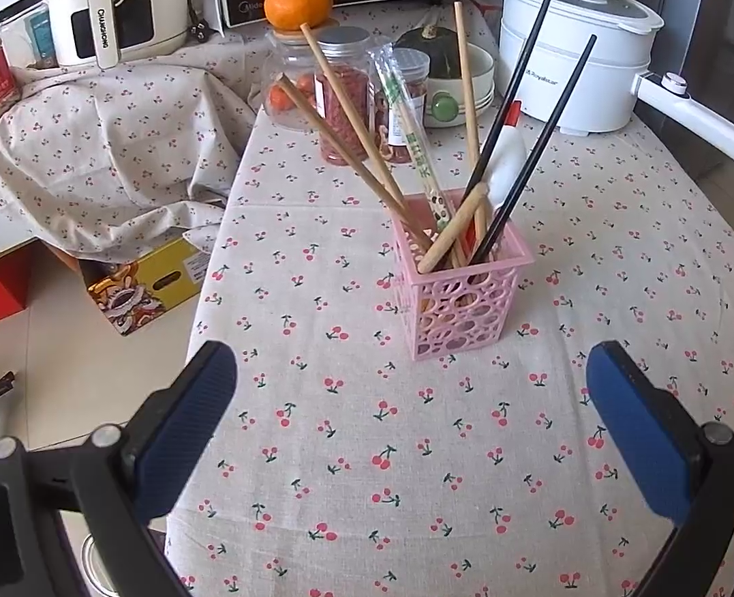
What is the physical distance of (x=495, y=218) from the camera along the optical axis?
0.250m

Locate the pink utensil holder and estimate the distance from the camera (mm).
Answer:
(462,290), 249 mm

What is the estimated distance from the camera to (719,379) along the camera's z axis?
26.3 cm

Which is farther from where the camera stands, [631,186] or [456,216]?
[631,186]

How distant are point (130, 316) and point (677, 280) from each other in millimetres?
803

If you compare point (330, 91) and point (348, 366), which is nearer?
point (348, 366)

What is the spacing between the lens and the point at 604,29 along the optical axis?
0.345 meters

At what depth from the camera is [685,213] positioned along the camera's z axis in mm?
388

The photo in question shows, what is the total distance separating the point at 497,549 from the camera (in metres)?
0.221

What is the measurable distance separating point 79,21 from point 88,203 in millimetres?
276

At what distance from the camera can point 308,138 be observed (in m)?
0.488

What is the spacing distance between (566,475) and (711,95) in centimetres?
82.1

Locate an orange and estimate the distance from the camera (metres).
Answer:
(299,2), 0.380 metres

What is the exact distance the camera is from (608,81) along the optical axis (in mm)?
401

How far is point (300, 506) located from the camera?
24.7cm

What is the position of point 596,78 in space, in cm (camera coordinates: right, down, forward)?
(27.7, -25.9, 39.9)

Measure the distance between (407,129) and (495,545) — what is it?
0.895ft

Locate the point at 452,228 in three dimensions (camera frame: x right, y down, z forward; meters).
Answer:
(0.049, -0.040, 0.234)

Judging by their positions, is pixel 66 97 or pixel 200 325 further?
pixel 66 97
